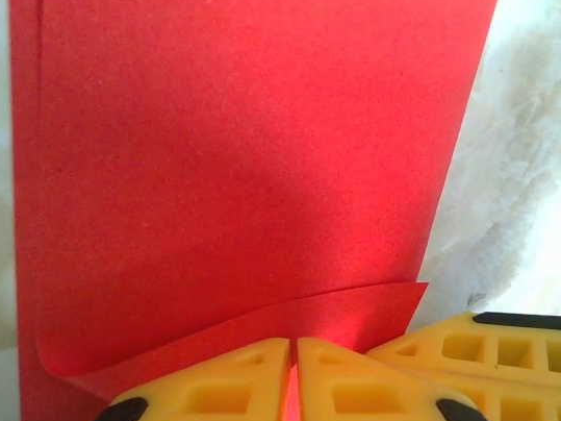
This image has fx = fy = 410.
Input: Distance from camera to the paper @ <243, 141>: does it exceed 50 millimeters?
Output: Yes
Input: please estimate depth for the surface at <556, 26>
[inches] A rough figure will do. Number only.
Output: 5
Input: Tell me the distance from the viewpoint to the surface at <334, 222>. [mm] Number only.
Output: 89
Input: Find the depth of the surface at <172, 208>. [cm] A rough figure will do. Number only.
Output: 6
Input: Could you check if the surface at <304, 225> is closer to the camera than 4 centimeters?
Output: No
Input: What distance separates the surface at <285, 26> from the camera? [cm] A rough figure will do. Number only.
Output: 7
